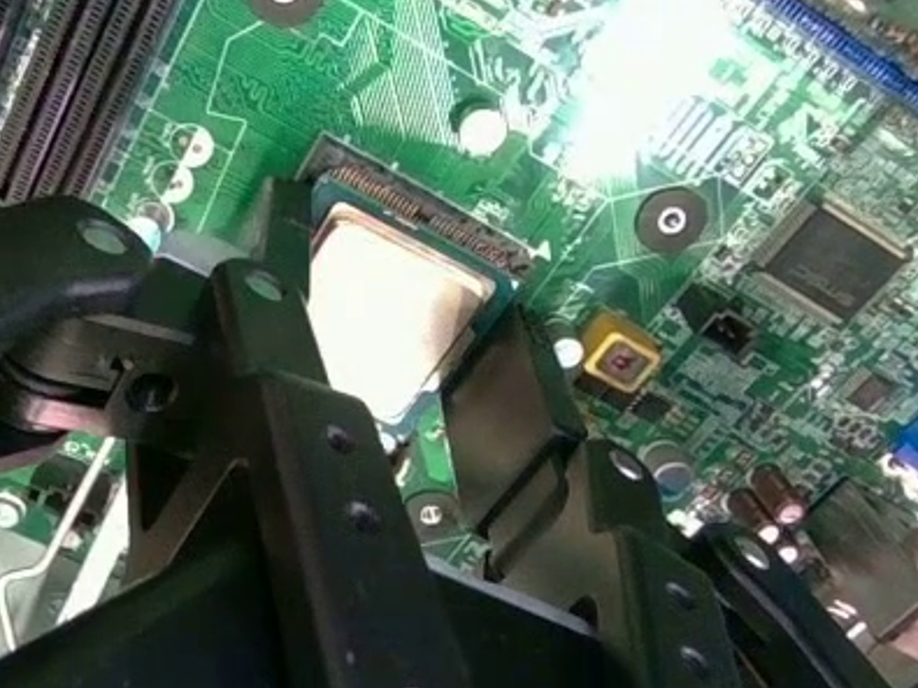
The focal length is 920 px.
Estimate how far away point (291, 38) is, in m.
0.143
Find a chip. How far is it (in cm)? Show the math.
Location: (826, 261)
Endpoints: (800, 308), (859, 219)
Size in the image = √((859 - 800)² + (308 - 219)²) = 107 px
Real size ≈ 1.8 cm
Depth = focal length × real size / size in the image = 920 × 1.8 / 107 = 15.5 cm
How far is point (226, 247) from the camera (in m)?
0.154
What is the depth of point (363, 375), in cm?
15.9
